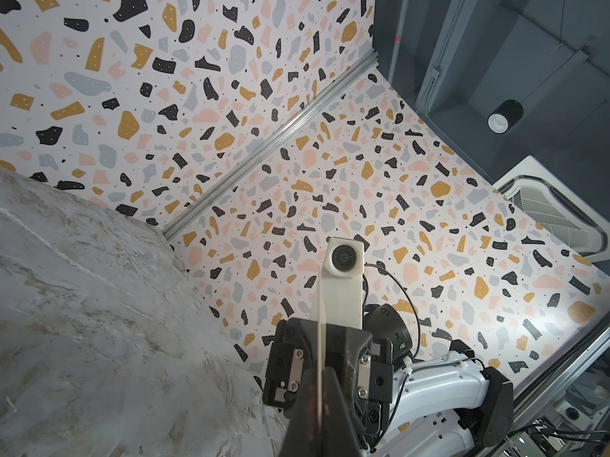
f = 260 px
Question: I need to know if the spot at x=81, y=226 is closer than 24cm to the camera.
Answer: No.

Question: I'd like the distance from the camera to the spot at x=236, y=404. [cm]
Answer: 55.2cm from the camera.

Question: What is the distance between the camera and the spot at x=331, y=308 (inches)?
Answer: About 8.7in.

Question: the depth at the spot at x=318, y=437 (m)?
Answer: Maybe 0.067m.

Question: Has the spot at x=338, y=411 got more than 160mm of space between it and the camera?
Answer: No.

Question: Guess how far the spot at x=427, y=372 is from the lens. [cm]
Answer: Approximately 34.5cm.

